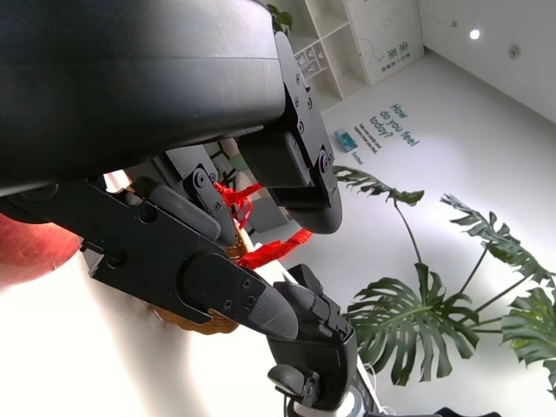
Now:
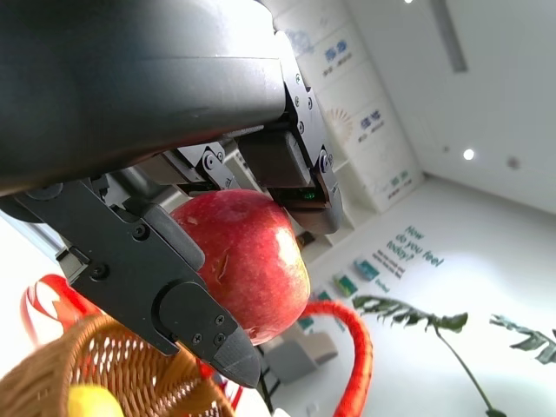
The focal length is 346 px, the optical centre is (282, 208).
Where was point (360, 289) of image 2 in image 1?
[336, 159]
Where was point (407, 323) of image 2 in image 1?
[371, 193]
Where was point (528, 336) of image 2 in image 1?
[467, 214]
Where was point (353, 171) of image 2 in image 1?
[351, 34]
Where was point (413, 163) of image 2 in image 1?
[416, 35]
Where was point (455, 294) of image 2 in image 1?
[420, 174]
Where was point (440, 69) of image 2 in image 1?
out of view
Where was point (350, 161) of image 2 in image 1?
[351, 22]
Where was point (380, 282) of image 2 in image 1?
[356, 155]
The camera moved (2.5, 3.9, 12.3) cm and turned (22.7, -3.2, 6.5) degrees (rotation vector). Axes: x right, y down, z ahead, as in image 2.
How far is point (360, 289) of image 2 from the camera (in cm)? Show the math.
Match in image 1: (336, 159)
Lens distortion: small
With the camera's turn undone = (336, 159) rotated by (-22.7, 3.2, -6.5) degrees = (359, 291)
Shift in y = 291 - 289 = 2 px, too small to triangulate
Estimated depth ≈ 341.4 cm
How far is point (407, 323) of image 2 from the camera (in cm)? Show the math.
Match in image 1: (371, 193)
Lens distortion: small
With the camera's turn undone = (371, 193) rotated by (-22.7, 3.2, -6.5) degrees = (404, 324)
Shift in x = 404 - 407 = -3 px, too small to triangulate
Estimated depth ≈ 193.3 cm
